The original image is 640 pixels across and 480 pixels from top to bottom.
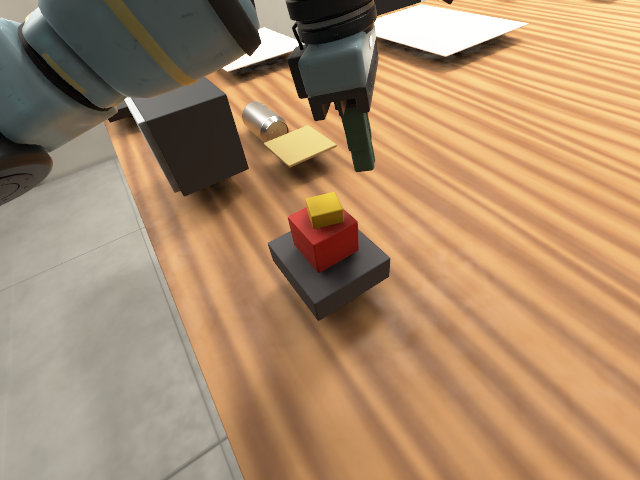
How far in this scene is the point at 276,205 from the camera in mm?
619

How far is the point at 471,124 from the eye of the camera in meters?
0.743

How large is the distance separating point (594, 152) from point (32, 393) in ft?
5.897

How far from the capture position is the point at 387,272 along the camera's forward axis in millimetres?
420

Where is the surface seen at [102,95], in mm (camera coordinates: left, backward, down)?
(156, -240, -104)

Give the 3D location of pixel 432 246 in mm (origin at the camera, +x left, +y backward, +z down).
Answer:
(-172, -511, 10)

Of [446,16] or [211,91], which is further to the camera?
[446,16]

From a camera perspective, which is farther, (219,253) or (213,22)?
(219,253)

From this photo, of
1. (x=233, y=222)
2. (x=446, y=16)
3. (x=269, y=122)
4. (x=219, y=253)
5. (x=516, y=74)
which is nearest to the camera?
(x=219, y=253)

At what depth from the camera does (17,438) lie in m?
1.099

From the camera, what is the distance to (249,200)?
63.8cm

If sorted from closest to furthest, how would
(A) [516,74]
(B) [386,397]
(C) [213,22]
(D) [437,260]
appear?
(C) [213,22] < (B) [386,397] < (D) [437,260] < (A) [516,74]

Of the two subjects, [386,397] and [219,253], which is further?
[219,253]

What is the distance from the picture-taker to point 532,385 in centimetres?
36.1

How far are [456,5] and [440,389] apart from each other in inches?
63.62

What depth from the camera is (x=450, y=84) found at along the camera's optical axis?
893 mm

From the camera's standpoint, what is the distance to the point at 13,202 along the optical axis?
82.07 inches

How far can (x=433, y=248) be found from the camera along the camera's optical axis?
20.00 inches

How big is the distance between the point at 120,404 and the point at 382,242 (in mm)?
1136

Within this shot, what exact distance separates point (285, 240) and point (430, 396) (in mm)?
250

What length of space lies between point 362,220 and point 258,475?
38.0cm

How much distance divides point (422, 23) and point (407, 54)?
17.0 cm

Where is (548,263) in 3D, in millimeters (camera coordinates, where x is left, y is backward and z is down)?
(-319, -467, 33)
